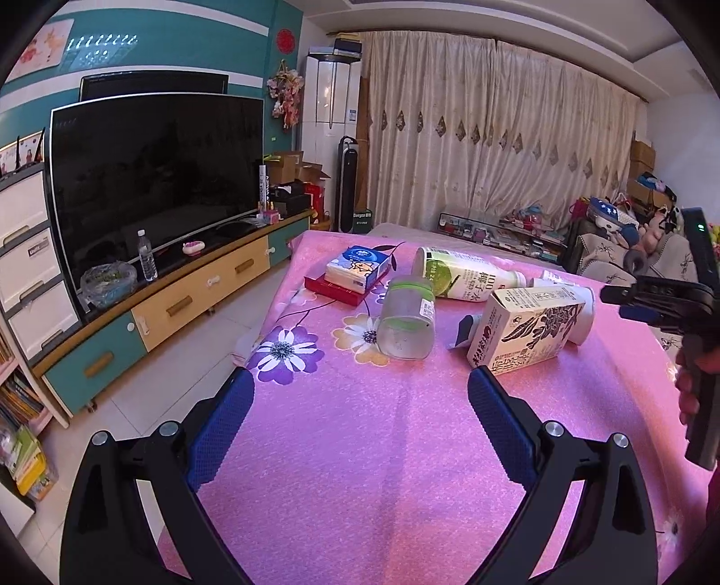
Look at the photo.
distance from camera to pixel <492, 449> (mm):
158
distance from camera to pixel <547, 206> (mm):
2211
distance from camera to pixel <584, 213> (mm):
1842
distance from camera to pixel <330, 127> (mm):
2140
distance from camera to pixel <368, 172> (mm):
2649
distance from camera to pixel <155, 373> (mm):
1004
